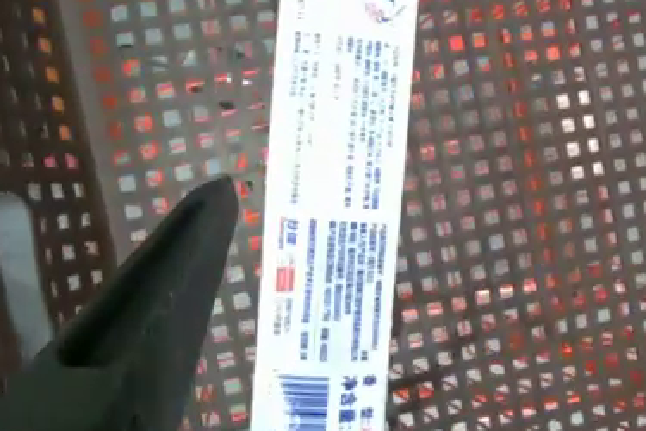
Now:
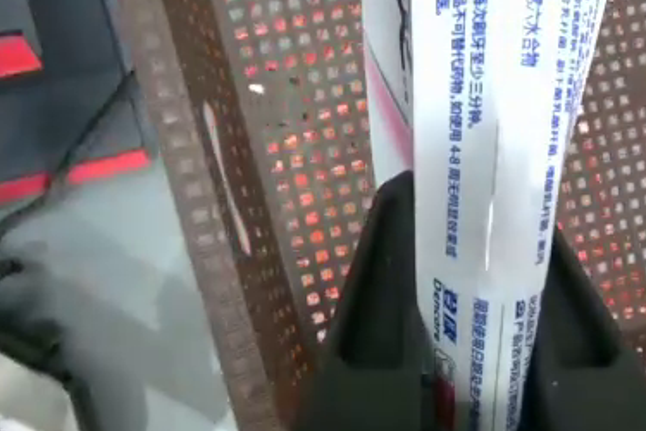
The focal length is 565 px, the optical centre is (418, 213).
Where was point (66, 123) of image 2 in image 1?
hidden
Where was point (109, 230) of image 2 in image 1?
hidden
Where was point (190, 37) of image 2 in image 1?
out of view
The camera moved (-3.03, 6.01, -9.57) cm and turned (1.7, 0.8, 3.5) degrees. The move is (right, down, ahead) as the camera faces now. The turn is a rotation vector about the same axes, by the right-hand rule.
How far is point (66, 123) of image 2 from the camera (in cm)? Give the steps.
Match in image 1: hidden, so can't triangulate
Depth ≈ 97.2 cm
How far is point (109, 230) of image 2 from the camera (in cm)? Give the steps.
Match in image 1: hidden, so can't triangulate
Depth ≈ 101.6 cm
